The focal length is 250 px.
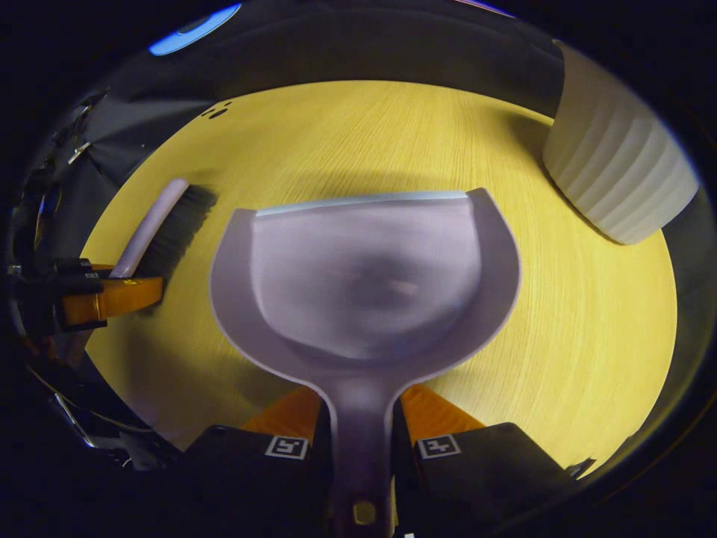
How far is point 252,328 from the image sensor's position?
13.2 cm

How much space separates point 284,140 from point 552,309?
368 millimetres

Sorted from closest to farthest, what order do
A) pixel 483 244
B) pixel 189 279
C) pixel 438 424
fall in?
pixel 438 424
pixel 483 244
pixel 189 279

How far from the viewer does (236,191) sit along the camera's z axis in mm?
233

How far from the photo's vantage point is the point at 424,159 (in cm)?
22.6

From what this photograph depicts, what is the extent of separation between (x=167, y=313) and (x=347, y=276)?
0.670 feet

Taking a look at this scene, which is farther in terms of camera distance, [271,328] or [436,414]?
[271,328]

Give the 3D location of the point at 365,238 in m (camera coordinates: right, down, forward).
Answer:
(0.005, -0.024, 0.163)

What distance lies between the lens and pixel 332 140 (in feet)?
0.820

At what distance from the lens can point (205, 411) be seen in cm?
15.1

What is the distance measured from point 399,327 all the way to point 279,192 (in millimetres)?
188

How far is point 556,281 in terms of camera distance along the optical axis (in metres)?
0.164

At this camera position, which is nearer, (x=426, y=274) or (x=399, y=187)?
(x=426, y=274)

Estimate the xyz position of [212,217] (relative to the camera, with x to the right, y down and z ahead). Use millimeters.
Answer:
(-162, -65, 224)

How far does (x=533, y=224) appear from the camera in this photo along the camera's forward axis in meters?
0.187

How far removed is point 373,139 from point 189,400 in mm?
380

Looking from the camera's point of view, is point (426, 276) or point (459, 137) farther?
point (459, 137)

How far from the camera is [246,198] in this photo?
8.96 inches

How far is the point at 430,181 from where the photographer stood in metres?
0.214

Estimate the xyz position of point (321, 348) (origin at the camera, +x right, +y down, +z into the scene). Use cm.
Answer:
(-2.3, 5.6, 14.0)

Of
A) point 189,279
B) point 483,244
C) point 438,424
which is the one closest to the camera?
point 438,424

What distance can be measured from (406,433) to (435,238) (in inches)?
5.27
